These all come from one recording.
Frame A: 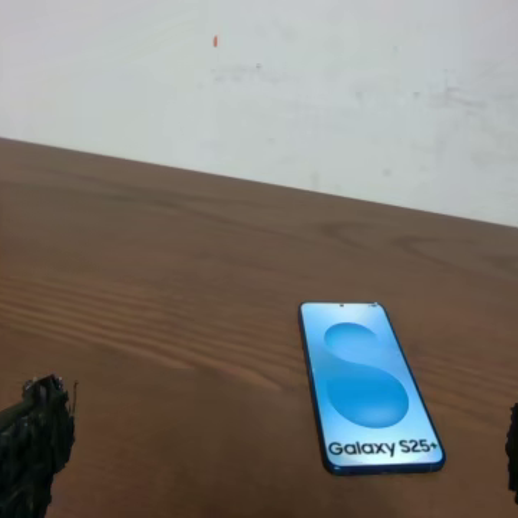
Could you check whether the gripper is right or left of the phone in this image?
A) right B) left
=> B)
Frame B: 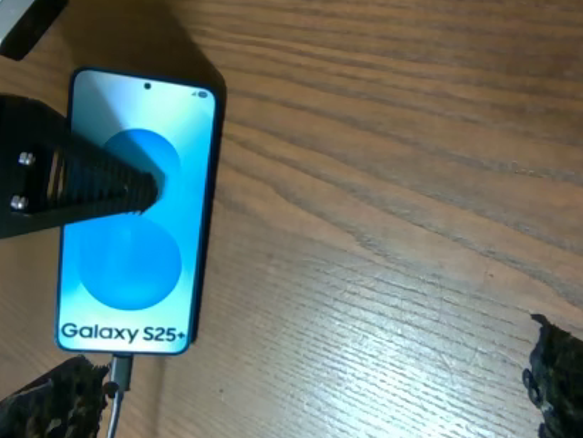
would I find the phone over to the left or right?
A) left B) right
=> A)
